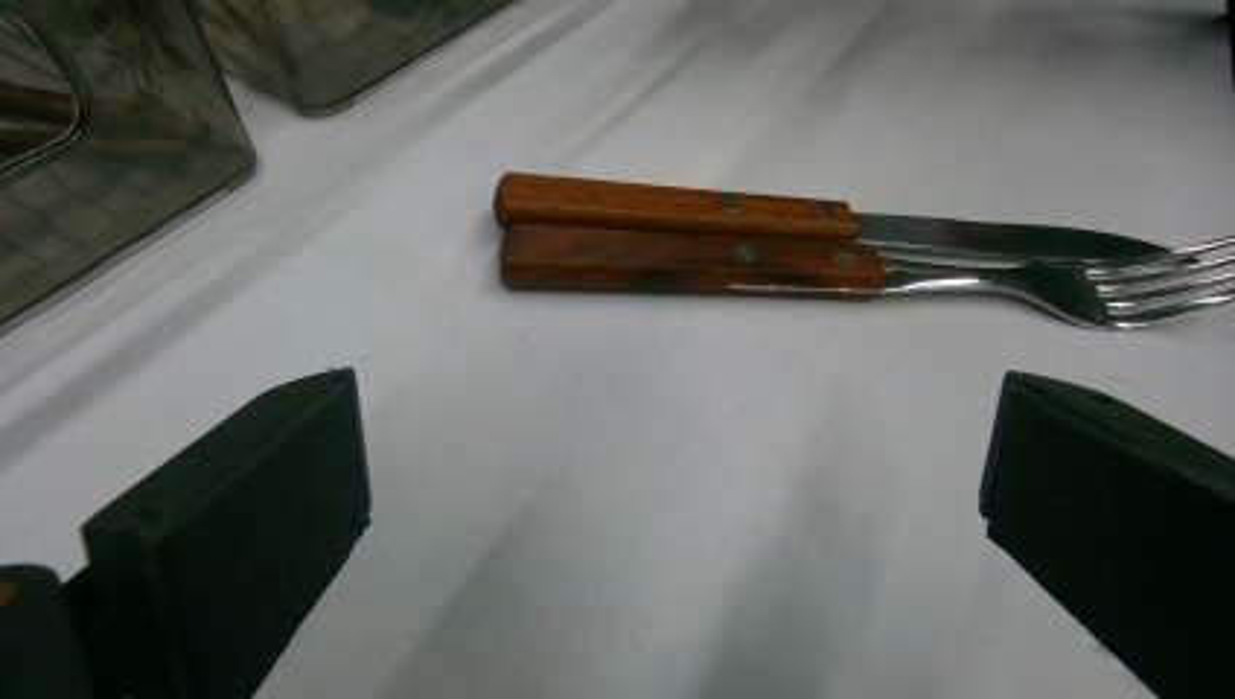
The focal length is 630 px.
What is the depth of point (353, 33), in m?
0.193
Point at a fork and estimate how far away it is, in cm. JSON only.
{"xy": [817, 269], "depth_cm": 16.2}
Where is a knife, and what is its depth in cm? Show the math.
Position in the image: (773, 214)
Endpoints: (495, 199), (1161, 250)
Size in the image = √((1161 − 495)² + (250 − 199)²) = 668 px
True size ≈ 18.8 cm
Distance from the camera = focal length × true size ÷ size in the image = 630 × 18.8 ÷ 668 = 17.7 cm
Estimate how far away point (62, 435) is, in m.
0.130
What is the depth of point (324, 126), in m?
0.198
